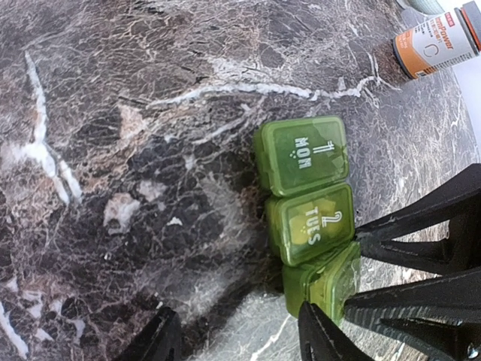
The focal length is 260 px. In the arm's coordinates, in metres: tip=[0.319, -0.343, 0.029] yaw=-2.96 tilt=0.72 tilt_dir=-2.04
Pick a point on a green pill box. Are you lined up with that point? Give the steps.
Green pill box: at (301, 153)
Spot straight below the gripper: (223, 306)
Offset right in the image ≈ 0.025 m
Offset up in the image ≈ 0.067 m
Image right, in the arm's axes = (cos(yaw), sin(yaw)) = (cos(-2.96), sin(-2.96)) = (-0.984, -0.181)
Image up, in the arm's axes = (-sin(yaw), cos(yaw)) = (0.181, -0.984)
Move = offset right × image right + offset up × image up = 0.025 × (-0.984, -0.181) + 0.067 × (0.181, -0.984) = (-0.012, -0.070) m
Target = tip + move = (0.319, -0.343) + (-0.012, -0.070) = (0.307, -0.413) m
Length of the move = √((-0.012)² + (-0.070)²) = 0.071 m
Lined up (within 0.02 m)? 0.071 ≥ 0.02, so no
